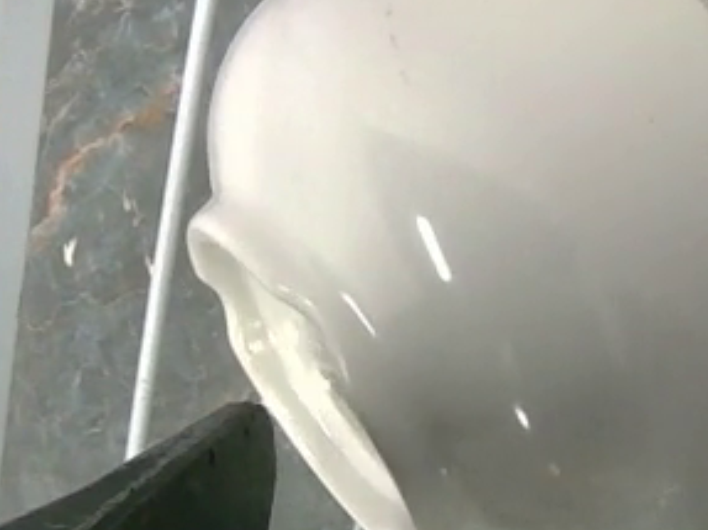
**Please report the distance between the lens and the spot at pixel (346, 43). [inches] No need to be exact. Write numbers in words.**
Five inches

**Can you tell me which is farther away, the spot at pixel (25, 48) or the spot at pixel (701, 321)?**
The spot at pixel (25, 48)

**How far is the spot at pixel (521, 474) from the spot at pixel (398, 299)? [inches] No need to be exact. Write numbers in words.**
One inch

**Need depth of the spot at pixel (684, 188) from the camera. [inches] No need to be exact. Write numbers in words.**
Four inches

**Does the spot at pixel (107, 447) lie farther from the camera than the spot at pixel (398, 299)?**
Yes

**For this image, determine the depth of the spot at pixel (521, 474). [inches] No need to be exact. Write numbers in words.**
Five inches

